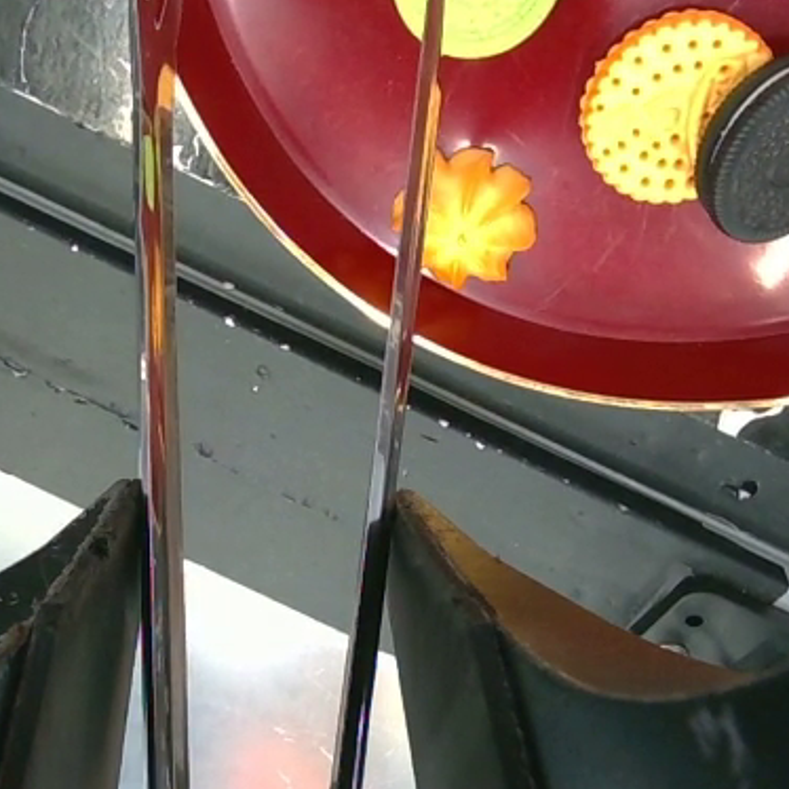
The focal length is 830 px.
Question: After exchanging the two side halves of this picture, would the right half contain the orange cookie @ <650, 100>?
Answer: No

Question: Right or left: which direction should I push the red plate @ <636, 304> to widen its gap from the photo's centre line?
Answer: Right

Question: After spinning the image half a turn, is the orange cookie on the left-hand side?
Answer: Yes

